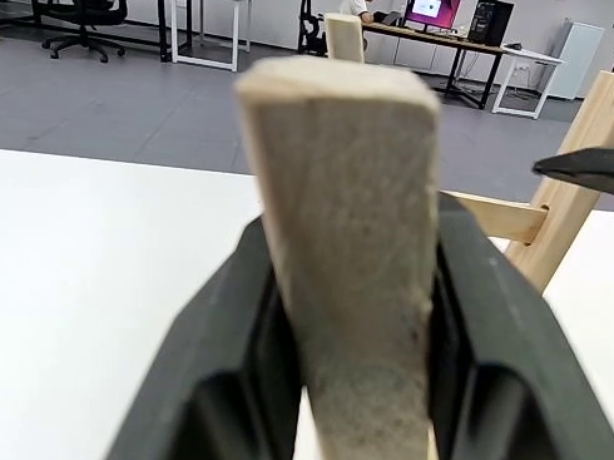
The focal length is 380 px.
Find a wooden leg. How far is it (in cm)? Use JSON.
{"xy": [340, 133], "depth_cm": 5.4}
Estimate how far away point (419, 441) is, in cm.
7.3
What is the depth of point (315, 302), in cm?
6.1
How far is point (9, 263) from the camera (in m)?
0.308
